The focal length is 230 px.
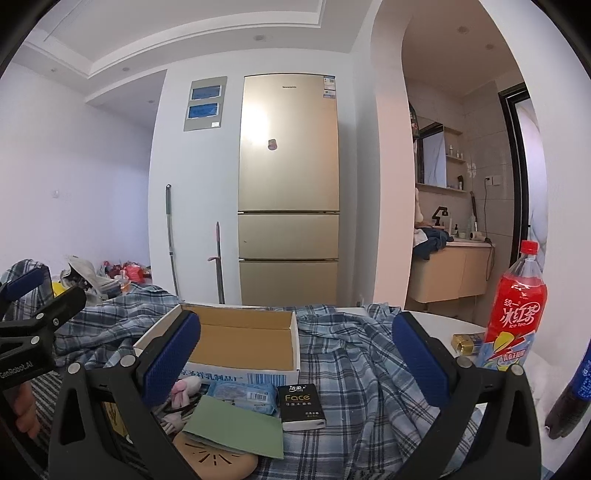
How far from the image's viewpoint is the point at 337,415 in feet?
0.685

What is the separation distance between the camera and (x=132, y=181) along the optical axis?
2.716 m

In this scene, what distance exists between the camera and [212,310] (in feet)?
1.365

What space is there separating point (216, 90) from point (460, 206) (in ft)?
7.585

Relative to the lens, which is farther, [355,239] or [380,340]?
[355,239]

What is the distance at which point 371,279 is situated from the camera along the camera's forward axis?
132.9 centimetres

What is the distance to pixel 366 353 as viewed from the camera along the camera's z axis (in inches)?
12.84

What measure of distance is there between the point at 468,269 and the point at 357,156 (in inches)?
46.30

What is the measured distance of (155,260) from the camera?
1654mm

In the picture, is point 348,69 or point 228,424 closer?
point 228,424

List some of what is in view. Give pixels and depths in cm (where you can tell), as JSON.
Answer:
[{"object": "glossy plastic bottle", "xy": [513, 314]}, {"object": "matt cardboard box", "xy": [236, 342], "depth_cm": 36.9}]

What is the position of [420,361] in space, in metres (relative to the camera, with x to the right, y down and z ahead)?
(0.051, 0.046, 0.072)

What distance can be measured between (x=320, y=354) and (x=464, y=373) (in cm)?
32.0

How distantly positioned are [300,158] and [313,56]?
1250 millimetres

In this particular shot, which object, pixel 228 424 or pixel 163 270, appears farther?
pixel 163 270

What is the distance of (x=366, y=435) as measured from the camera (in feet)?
0.516

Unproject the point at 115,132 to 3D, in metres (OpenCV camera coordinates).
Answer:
(-2.528, -1.608, 2.142)

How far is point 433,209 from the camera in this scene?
1.609m
